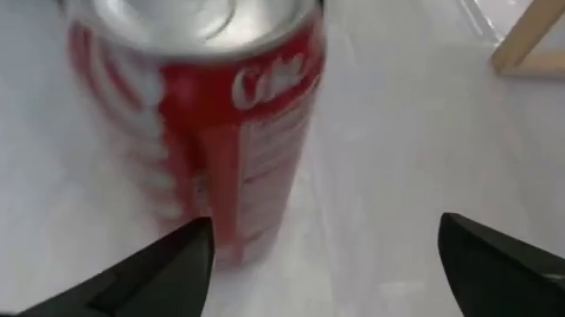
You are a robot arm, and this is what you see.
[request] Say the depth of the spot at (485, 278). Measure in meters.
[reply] Roughly 0.083 m from the viewpoint.
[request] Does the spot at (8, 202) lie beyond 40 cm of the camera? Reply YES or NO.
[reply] NO
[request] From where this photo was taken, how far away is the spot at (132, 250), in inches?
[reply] Somewhere near 6.7 in.
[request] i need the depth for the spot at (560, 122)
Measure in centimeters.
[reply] 25.7 cm.
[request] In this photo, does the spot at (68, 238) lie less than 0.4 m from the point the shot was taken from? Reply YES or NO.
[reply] YES
